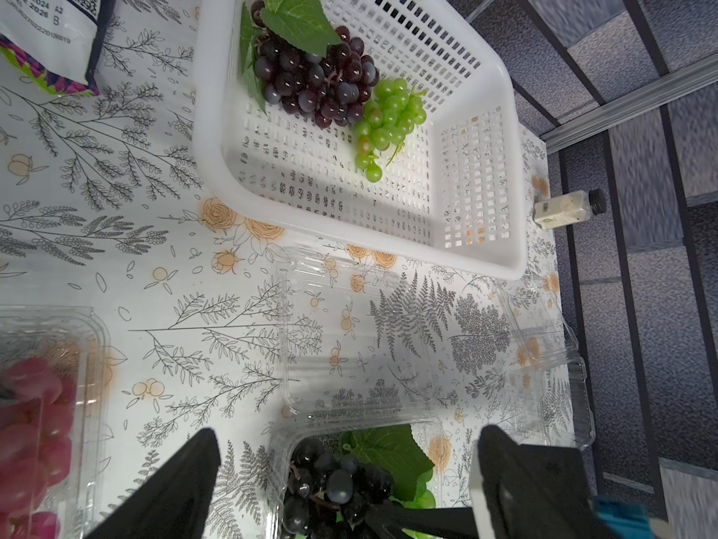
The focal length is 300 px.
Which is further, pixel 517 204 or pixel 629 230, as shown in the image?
pixel 629 230

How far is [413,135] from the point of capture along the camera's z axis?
419mm

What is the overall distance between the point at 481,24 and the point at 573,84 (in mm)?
258

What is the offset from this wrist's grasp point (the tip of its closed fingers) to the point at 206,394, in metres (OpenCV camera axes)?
(-0.114, 0.041, 0.134)

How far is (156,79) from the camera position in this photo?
0.236 meters

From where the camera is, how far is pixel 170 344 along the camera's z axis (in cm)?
21.9

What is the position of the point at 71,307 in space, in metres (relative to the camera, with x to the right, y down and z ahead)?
(-0.188, 0.023, 0.188)

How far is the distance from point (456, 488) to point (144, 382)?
0.370 meters

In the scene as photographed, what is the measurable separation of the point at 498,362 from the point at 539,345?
0.464ft

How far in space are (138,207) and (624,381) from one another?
0.819m

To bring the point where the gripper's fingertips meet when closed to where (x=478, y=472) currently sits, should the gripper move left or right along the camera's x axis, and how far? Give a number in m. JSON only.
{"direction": "right", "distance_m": 0.036}

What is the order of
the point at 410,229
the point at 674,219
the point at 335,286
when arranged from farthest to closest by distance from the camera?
the point at 674,219, the point at 410,229, the point at 335,286

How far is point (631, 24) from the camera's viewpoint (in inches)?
19.78

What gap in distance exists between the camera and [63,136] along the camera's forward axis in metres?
0.196

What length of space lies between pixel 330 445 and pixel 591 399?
2.049ft

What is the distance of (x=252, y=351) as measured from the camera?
10.03 inches

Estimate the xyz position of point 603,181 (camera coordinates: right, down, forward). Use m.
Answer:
(0.526, -0.178, 0.680)

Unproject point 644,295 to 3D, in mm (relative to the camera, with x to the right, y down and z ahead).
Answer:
(542, 46, 605)

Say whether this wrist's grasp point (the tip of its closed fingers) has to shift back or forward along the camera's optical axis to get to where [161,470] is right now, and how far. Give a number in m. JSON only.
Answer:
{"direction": "back", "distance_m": 0.023}

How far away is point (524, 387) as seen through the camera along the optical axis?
0.514 m

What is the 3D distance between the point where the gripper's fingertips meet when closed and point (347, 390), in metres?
0.222

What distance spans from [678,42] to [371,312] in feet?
2.256

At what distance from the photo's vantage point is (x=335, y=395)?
29.8 centimetres

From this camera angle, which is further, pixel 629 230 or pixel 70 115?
pixel 629 230

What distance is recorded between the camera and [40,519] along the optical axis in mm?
138

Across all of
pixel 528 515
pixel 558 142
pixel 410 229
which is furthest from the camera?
pixel 558 142

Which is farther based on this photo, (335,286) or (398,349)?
(398,349)
